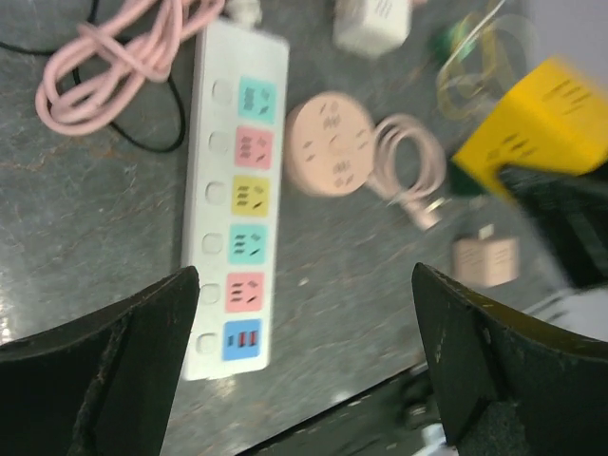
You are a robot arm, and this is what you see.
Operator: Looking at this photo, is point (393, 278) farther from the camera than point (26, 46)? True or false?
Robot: True.
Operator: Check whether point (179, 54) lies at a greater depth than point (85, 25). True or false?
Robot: True.
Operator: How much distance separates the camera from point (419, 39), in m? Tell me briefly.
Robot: Close to 0.461 metres.
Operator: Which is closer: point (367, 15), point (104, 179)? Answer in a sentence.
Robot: Point (104, 179) is the nearer one.
